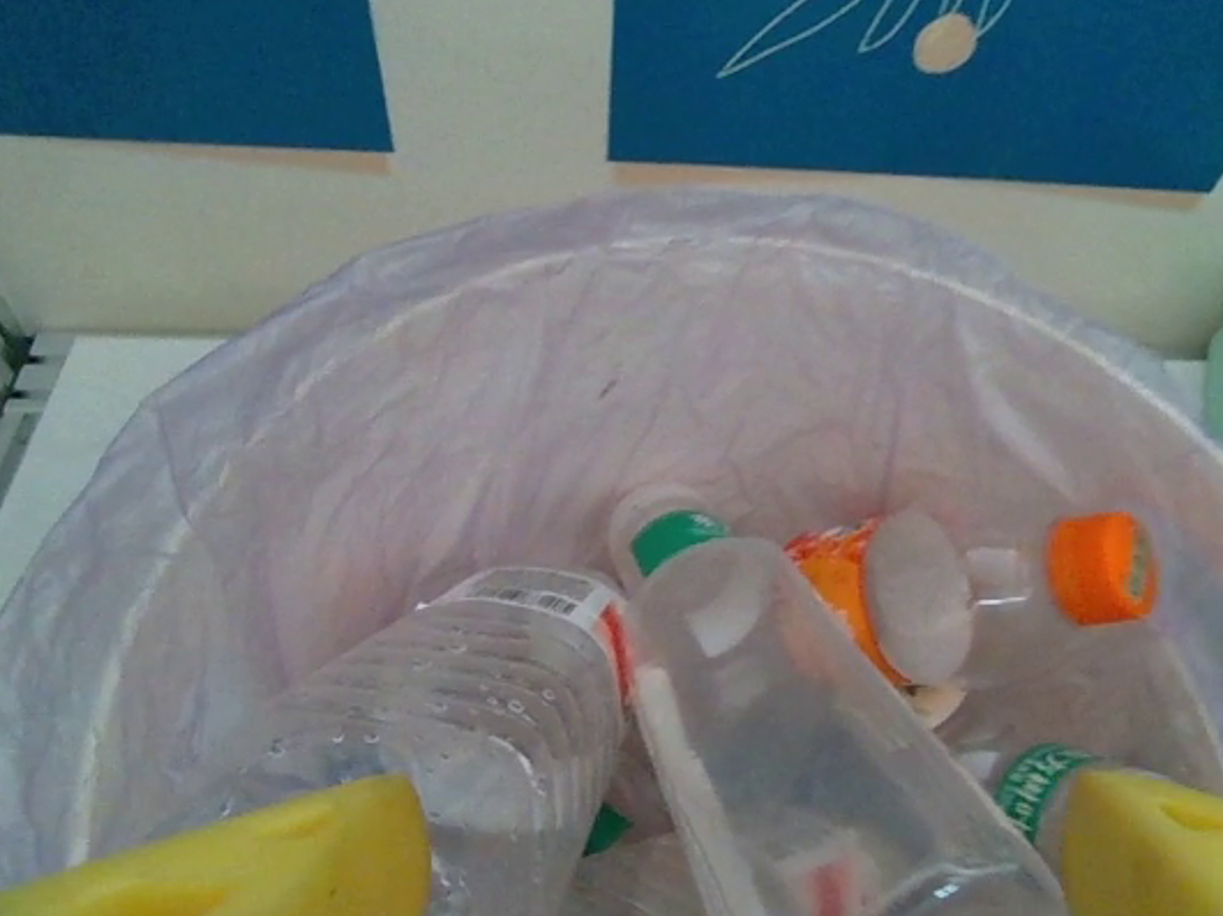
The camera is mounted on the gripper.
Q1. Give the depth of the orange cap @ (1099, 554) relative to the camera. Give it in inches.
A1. 9.6 inches

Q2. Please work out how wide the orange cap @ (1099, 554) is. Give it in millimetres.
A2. 29 millimetres

